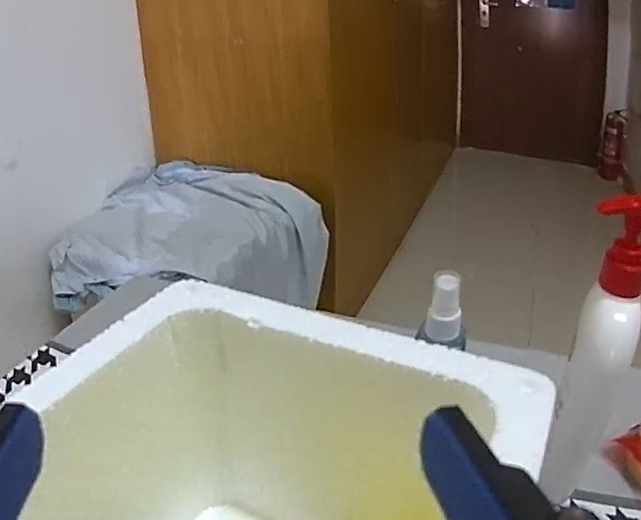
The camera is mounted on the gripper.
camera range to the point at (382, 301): 1.98 m
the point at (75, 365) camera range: 0.20 m
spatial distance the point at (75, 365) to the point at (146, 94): 1.49 m
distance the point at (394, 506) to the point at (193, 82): 1.43 m
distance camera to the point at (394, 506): 0.23 m
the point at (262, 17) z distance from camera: 1.30 m
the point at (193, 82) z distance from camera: 1.46 m
